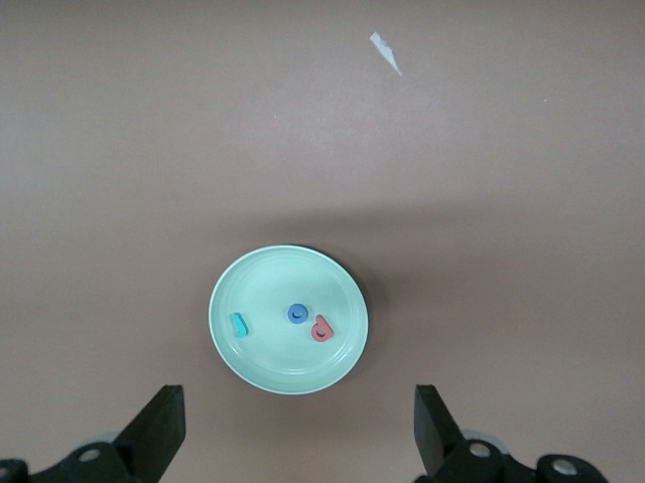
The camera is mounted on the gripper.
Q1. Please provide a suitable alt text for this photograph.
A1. A robot gripper is positioned near a round plate holding three small coloured pieces on a plain surface.

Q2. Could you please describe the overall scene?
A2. A pale green plate holding a few small coloured pieces rests on a plain greyish-brown surface. Two dark gripper fingers extend into view from the bottom corners, and a small whitish mark or scrap is visible near the top.

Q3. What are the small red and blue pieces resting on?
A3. The small red and blue pieces are resting on a pale green plate.

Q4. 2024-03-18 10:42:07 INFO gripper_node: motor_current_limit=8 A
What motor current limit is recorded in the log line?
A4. 8 A

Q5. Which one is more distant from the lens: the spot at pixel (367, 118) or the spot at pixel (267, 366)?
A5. the spot at pixel (267, 366)

